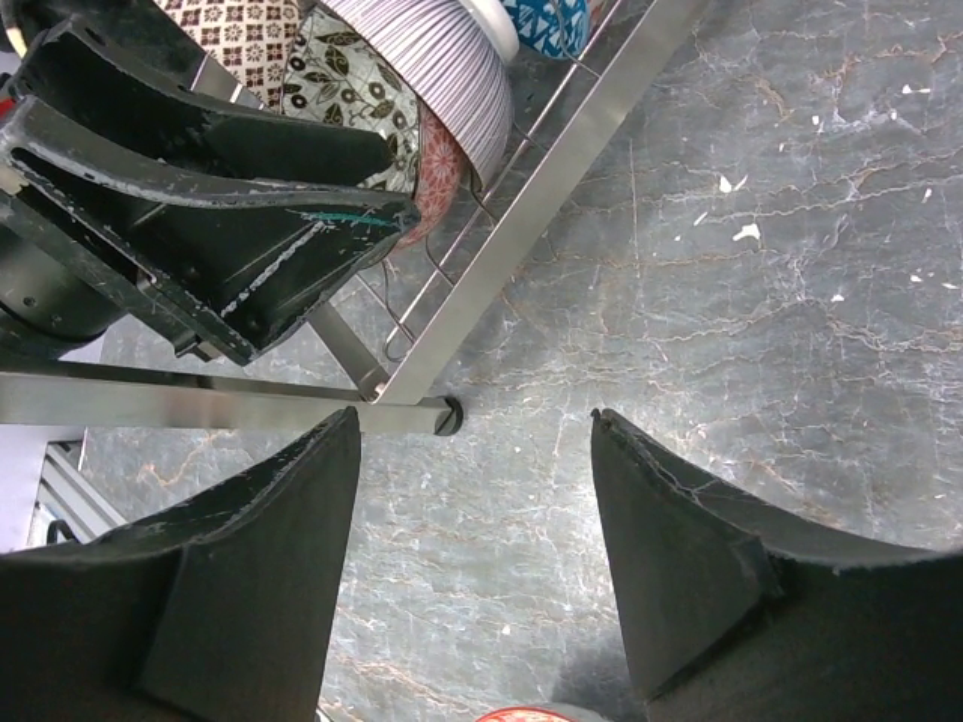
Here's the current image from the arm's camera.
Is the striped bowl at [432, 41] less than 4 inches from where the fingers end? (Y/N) N
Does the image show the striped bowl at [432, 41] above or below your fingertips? above
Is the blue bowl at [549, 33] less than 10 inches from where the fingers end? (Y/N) Y
